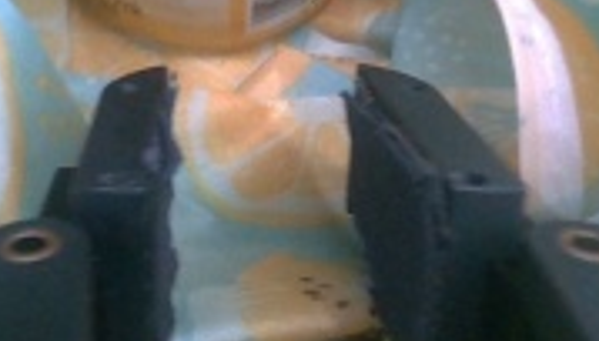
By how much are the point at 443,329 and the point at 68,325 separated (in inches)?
1.58

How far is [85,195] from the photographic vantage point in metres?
0.071

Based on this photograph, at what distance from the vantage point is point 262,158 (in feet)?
0.380

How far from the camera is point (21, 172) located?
3.91 inches

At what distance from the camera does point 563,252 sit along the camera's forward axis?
73 millimetres

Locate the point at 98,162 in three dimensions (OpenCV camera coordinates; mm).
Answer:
(-21, -1, 75)

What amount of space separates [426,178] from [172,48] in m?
0.077

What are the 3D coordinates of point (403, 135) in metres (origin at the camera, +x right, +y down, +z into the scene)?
(0.012, -0.004, 0.087)

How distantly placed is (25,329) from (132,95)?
0.128ft

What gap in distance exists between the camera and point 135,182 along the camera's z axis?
7.2cm

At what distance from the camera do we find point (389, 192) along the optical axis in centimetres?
8.8

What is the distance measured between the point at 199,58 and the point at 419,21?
0.141ft

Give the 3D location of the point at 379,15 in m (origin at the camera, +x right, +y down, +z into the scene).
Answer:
(0.016, -0.031, 0.146)

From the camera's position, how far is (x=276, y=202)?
0.391 feet

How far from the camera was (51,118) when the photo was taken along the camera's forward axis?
0.354ft

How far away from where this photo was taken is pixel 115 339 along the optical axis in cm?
7.3

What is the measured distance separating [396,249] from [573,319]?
0.026 metres
